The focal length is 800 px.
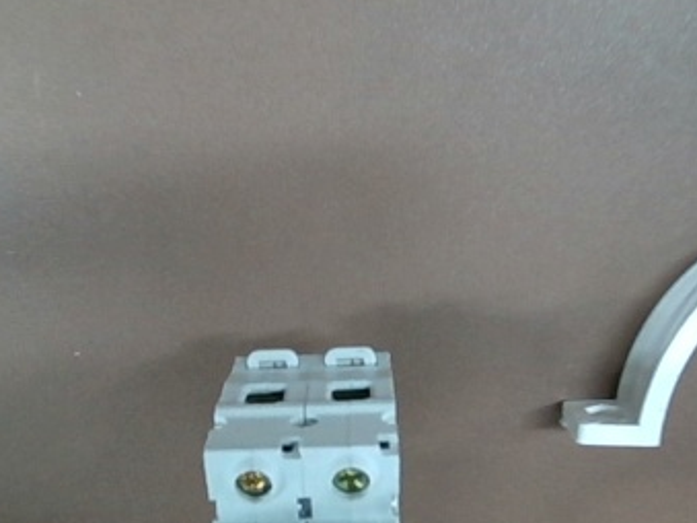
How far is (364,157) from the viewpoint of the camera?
209 mm

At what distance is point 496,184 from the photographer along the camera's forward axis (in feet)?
0.687

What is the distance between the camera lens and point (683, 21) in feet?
0.659

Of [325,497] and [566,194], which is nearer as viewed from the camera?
[325,497]

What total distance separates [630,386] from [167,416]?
0.128 m

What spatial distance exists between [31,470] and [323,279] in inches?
4.05

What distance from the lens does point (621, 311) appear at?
0.215 meters

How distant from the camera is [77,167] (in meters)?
0.212

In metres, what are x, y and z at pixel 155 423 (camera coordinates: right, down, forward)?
(-0.055, 0.046, 0.224)

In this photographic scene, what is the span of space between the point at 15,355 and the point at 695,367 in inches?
7.46

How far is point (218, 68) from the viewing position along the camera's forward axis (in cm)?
20.6

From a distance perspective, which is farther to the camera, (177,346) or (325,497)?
(177,346)

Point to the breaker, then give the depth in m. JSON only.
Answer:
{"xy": [305, 493], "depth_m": 0.146}

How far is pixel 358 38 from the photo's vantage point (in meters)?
0.204

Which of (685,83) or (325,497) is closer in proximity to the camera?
(325,497)

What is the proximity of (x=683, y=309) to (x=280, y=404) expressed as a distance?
10.9cm

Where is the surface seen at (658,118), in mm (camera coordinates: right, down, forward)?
(80, -37, 205)

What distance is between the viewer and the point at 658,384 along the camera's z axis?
198 millimetres
